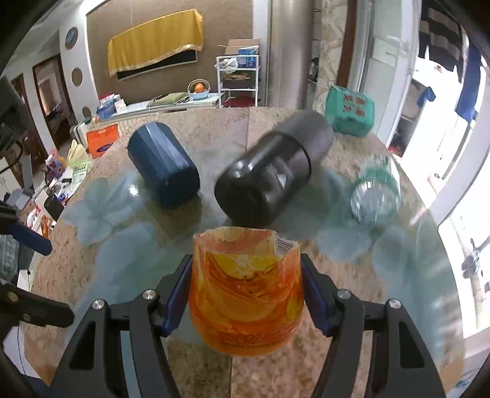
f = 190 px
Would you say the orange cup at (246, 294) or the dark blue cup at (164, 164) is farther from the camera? the dark blue cup
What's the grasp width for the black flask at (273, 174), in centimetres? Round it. approximately 7 cm
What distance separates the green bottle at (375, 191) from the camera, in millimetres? approximately 172 mm
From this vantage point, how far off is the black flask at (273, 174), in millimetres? approximately 170 mm
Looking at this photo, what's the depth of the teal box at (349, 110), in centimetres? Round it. approximately 30 cm
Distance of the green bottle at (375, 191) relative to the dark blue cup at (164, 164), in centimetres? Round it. approximately 24 cm
